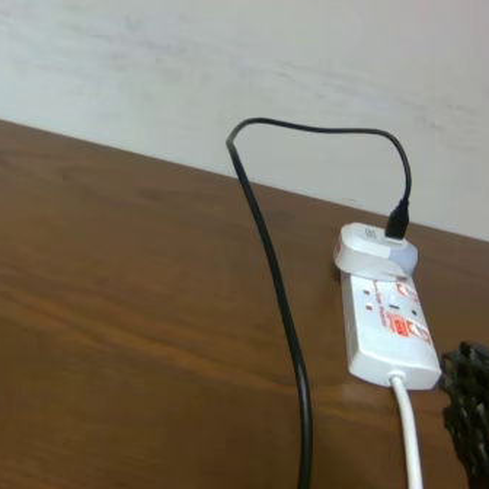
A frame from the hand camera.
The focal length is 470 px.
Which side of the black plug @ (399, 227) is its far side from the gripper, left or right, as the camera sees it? right
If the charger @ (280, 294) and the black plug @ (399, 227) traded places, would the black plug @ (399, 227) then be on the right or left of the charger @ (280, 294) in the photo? left
